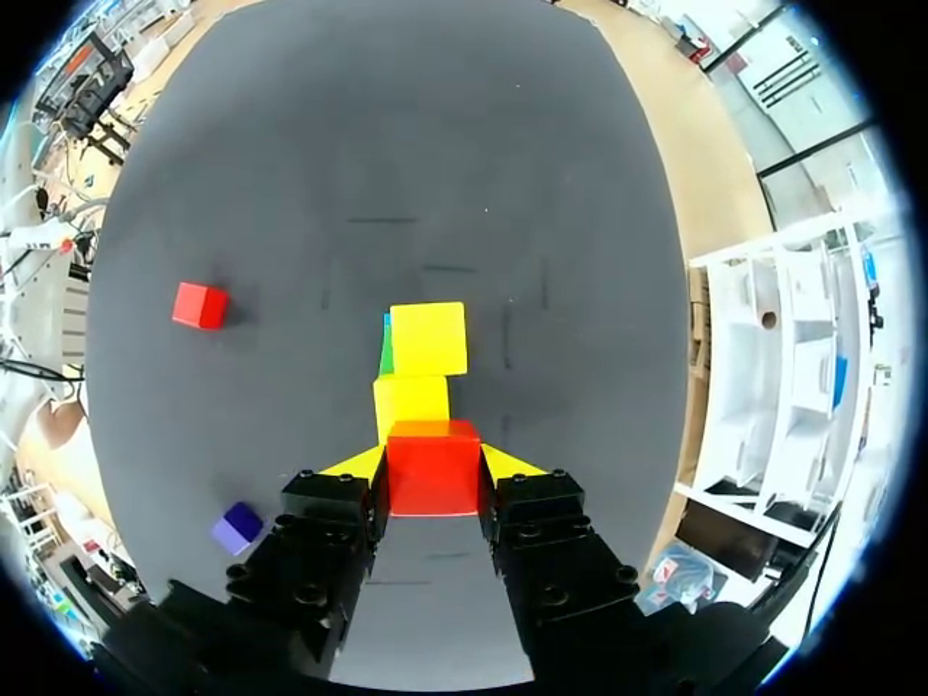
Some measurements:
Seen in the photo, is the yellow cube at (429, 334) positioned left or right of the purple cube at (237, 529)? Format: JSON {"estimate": "right"}
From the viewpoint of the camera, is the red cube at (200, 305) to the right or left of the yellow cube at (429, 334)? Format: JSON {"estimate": "left"}
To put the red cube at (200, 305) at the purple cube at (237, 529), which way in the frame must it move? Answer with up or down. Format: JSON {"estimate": "down"}
